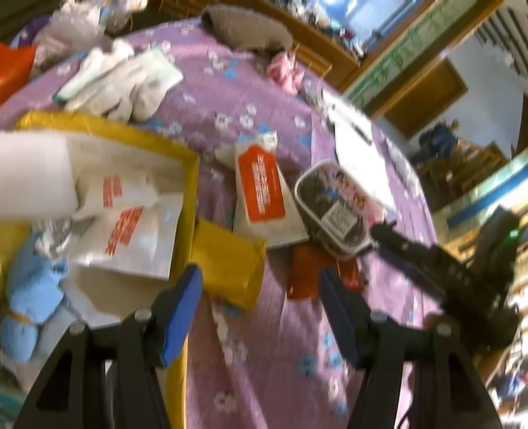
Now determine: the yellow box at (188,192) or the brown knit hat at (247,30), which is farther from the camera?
The brown knit hat.

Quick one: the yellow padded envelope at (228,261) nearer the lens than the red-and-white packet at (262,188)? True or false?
True.

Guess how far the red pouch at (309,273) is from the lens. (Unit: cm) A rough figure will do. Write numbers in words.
Twenty-three centimetres.

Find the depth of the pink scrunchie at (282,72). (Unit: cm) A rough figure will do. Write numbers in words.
Forty-two centimetres.

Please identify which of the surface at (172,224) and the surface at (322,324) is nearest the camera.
The surface at (172,224).

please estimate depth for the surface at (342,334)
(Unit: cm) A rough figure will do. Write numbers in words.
Eight centimetres.

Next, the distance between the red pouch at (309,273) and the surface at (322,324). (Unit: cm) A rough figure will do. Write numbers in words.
Six centimetres.

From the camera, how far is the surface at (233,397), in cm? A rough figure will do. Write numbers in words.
Fifteen centimetres.

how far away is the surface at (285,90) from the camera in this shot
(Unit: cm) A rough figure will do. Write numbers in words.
Forty-three centimetres.

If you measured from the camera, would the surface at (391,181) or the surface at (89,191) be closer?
The surface at (89,191).

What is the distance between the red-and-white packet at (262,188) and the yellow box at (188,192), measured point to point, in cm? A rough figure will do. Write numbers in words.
Eight centimetres.

